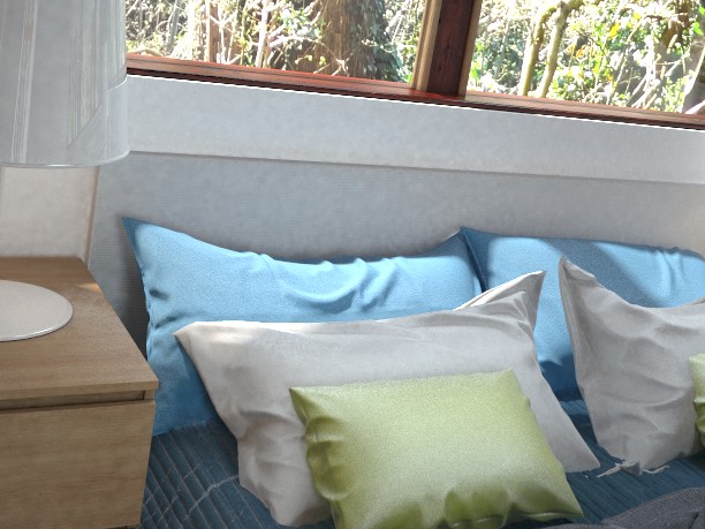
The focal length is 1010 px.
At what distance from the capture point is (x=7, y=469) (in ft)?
5.26

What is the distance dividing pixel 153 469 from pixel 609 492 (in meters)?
0.87

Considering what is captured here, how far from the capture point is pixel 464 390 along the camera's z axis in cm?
185

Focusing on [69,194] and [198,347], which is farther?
[69,194]

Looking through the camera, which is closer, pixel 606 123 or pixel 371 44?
pixel 371 44

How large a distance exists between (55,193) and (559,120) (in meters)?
1.29

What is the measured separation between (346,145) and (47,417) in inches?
40.8

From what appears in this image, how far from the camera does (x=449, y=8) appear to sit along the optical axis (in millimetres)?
2533

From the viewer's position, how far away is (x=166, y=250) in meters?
2.06

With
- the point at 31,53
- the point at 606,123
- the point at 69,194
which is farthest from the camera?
the point at 606,123

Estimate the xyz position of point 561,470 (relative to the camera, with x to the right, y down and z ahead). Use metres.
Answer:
(0.38, 0.37, 1.84)

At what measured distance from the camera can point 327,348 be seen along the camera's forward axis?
192cm

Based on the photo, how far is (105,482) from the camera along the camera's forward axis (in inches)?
66.3

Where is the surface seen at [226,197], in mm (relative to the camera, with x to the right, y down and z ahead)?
(-279, -151, 2259)

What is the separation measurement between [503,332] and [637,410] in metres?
0.34

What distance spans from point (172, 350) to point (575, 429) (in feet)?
2.70

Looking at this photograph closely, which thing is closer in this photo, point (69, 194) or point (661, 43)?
point (69, 194)

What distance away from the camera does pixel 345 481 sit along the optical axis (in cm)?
169

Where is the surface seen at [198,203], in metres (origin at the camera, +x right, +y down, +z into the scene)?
(-0.34, -0.14, 2.23)

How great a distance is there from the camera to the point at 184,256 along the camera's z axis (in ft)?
6.75

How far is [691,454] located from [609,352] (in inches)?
10.7

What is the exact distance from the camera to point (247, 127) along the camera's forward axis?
226 centimetres

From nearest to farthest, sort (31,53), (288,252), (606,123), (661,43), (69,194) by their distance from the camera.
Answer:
(31,53), (69,194), (288,252), (606,123), (661,43)
